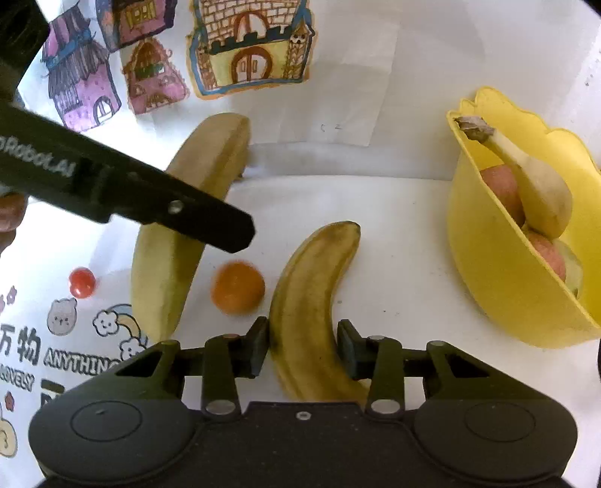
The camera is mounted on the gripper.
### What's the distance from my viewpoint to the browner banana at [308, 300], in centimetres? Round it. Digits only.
13

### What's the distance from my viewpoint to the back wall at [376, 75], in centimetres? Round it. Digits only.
17

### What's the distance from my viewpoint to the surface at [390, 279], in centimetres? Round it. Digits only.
19

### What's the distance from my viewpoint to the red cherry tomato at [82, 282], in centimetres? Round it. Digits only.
16

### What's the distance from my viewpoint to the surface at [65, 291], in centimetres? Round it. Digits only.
17

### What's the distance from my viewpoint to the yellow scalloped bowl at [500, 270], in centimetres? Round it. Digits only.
12

